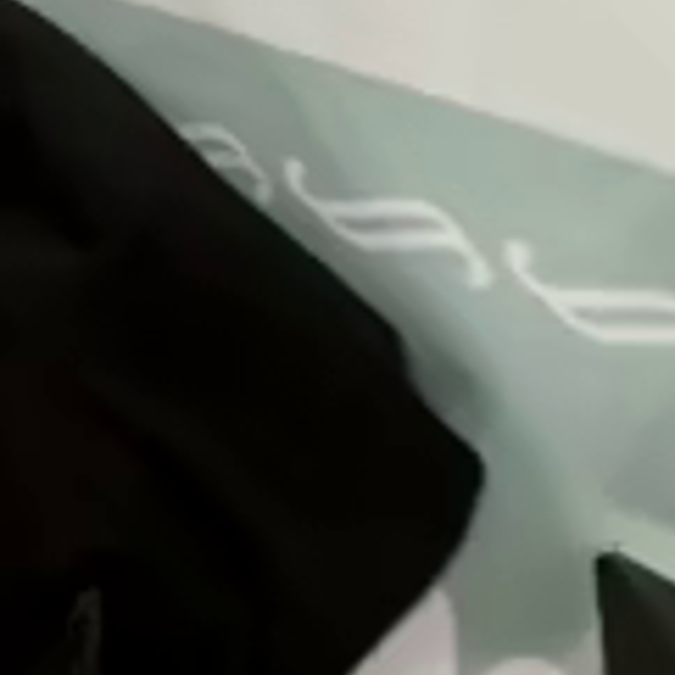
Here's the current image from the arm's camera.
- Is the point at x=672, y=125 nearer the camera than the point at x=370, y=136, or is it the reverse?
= point at x=672, y=125
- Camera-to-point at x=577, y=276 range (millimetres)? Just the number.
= 161
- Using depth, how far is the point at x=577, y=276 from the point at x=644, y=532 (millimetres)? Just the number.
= 38
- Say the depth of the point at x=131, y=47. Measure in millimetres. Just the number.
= 193
